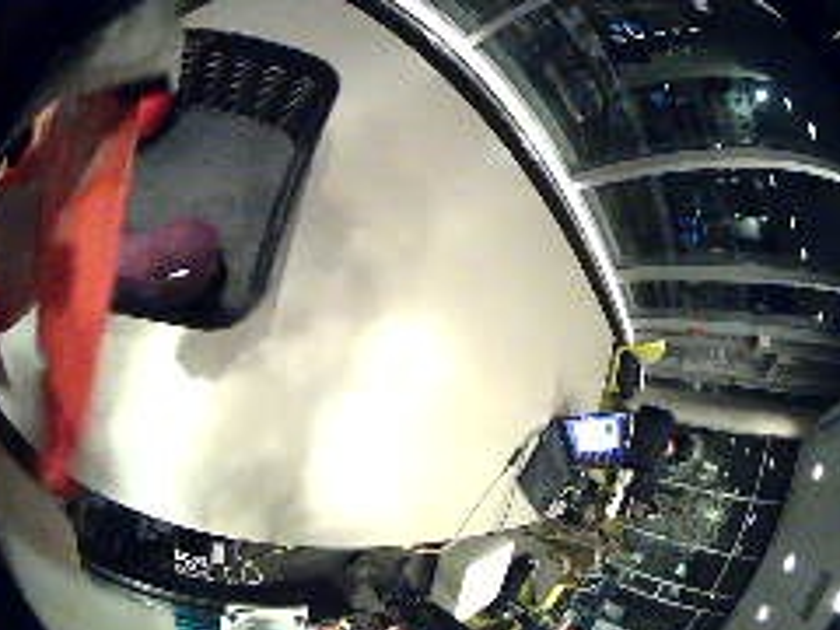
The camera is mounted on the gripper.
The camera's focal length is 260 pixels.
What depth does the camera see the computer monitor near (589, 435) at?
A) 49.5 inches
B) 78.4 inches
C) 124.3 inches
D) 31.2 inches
D) 31.2 inches
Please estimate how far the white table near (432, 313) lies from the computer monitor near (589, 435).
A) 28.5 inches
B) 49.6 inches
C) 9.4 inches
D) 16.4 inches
A) 28.5 inches
